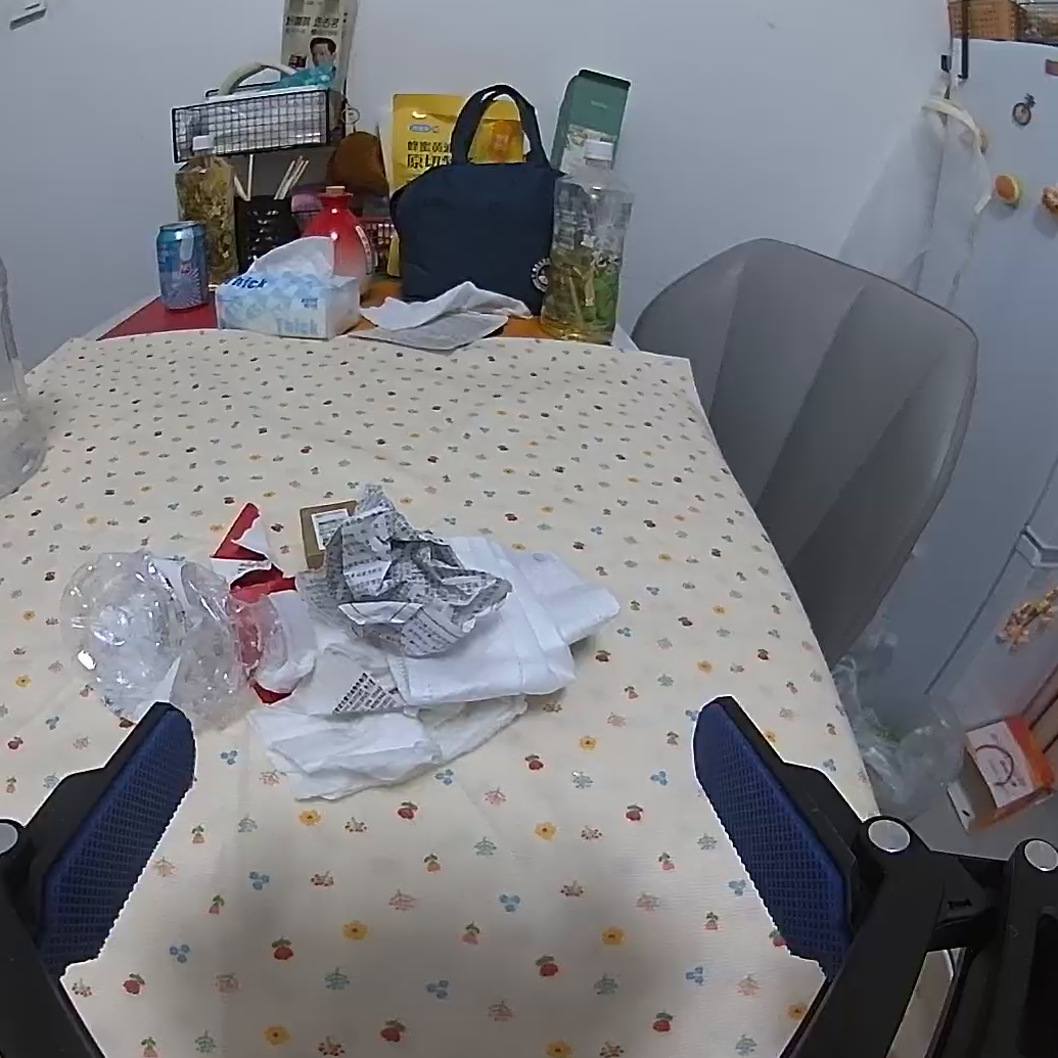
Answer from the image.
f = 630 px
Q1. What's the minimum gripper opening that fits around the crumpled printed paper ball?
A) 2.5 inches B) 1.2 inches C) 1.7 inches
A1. A

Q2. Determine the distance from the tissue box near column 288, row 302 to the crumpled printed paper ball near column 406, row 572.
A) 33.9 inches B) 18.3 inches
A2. B

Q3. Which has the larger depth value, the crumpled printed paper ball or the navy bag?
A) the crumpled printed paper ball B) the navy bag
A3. B

